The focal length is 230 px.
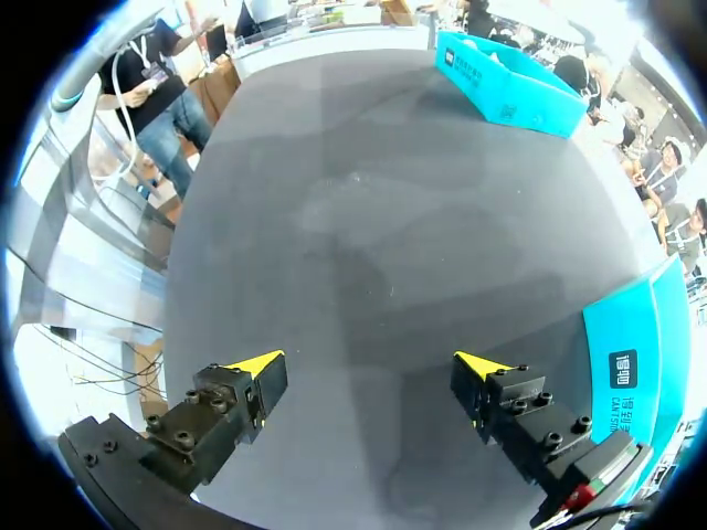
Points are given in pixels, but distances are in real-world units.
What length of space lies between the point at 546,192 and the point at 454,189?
7.69 inches

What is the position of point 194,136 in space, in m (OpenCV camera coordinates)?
(-0.937, -0.728, 0.822)

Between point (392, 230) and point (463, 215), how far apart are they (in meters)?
0.103

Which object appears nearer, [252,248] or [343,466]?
[343,466]

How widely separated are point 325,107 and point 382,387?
518 mm

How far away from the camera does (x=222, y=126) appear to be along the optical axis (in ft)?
1.369

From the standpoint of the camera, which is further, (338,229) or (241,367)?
(338,229)

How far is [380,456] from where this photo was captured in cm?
19.8

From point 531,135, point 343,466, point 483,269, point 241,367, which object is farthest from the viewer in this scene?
point 531,135

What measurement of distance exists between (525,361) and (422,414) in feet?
0.470

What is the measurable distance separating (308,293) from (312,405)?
0.431 ft

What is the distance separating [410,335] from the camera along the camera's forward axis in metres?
0.246

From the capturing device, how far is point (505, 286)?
0.259m

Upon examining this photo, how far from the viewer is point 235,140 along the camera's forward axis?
0.384m

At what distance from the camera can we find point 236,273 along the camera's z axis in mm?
278

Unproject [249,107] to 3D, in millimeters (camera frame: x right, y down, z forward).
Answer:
(-317, -433, 438)

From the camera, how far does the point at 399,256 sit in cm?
27.7

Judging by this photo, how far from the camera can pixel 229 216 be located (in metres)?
0.310

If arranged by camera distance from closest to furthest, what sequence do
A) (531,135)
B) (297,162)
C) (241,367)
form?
(241,367) → (297,162) → (531,135)

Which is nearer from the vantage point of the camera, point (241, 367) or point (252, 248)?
point (241, 367)

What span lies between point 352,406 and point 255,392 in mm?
184

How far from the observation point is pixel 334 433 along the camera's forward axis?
210mm

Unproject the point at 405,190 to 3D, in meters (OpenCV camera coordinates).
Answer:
(0.052, -0.115, 0.311)
